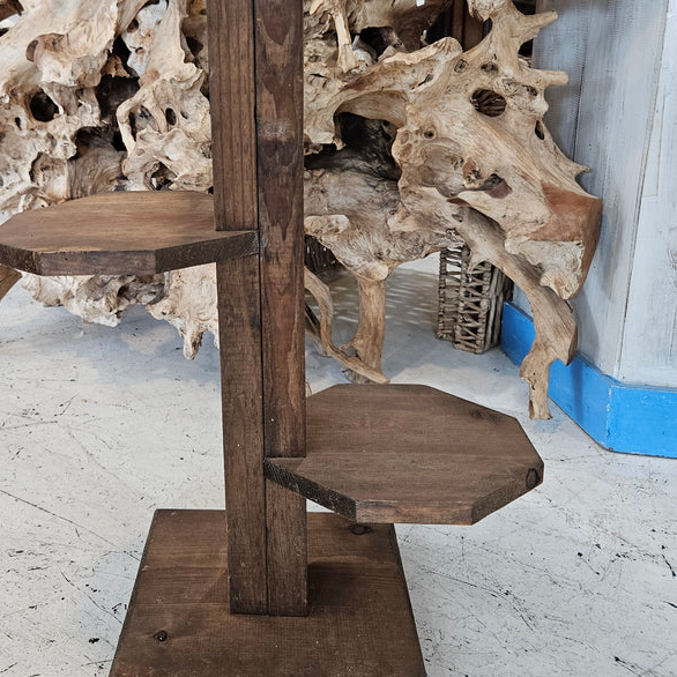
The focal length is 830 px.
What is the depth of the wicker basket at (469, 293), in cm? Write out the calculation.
Edges: (466, 246), (466, 351)
Actual size ≈ 25.9 cm
Size in pixels = 351 - 246 = 105 px
Depth = focal length × actual size / size in pixels = 830 × 25.9 / 105 = 204.7 cm
